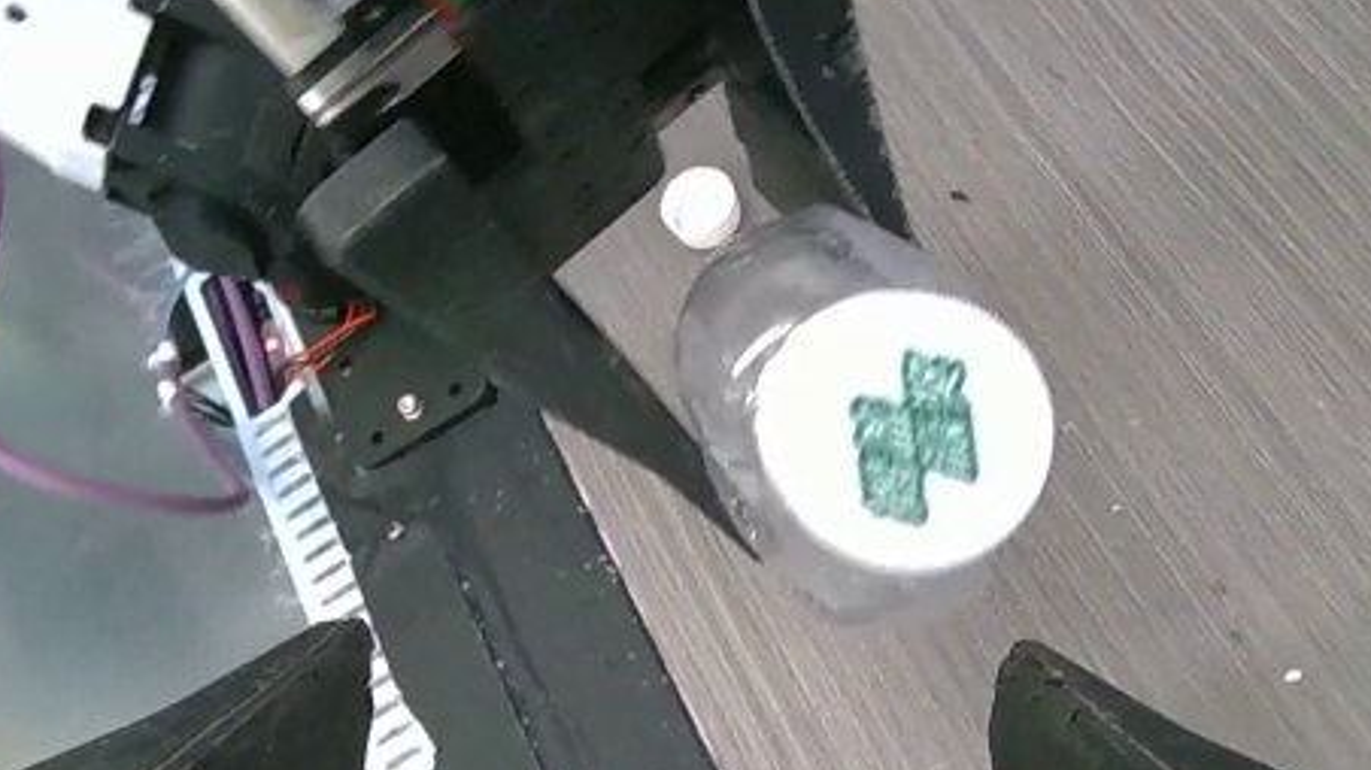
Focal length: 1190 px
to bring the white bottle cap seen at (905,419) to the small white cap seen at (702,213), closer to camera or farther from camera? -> farther
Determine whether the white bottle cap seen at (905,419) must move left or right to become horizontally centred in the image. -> left
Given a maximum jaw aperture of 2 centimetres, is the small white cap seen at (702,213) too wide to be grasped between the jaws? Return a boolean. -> true
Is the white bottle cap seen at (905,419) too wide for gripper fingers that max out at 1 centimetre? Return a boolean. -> true
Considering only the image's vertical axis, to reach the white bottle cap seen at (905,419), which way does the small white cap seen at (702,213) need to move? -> down
